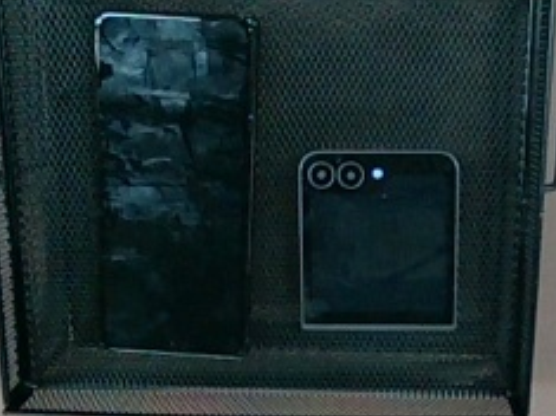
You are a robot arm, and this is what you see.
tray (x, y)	x=268, y=400
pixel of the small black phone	x=377, y=242
